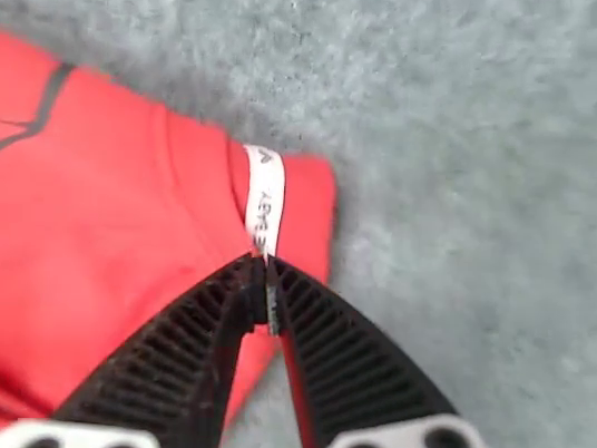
I'd like to know which is nearer the camera: the white label at column 264, row 201 or point column 491, row 331.
A. the white label at column 264, row 201 B. point column 491, row 331
Answer: A
How much farther from the camera is point column 531, row 368 than point column 465, row 60?
A. 45 millimetres B. 72 millimetres
Answer: A
Is point column 280, row 110 less than 110 millimetres away from where the picture was taken?
A. Yes B. No
Answer: B
How far off is point column 248, row 401 from whoever took this picture?
A. 419 millimetres B. 200 millimetres
Answer: B
Compute the depth of point column 97, row 20 in camera coordinates.
A. 257 millimetres B. 145 millimetres C. 456 millimetres
Answer: B
Measure point column 280, row 110 to the white label at column 264, row 201, straight line.
A. 29 millimetres B. 17 millimetres
Answer: A
How far away from the viewer does point column 436, row 59 sit?
A. 104 millimetres B. 155 millimetres
Answer: B
Point column 531, row 368 and point column 436, row 59: distance?
A. 125 millimetres B. 177 millimetres
Answer: A
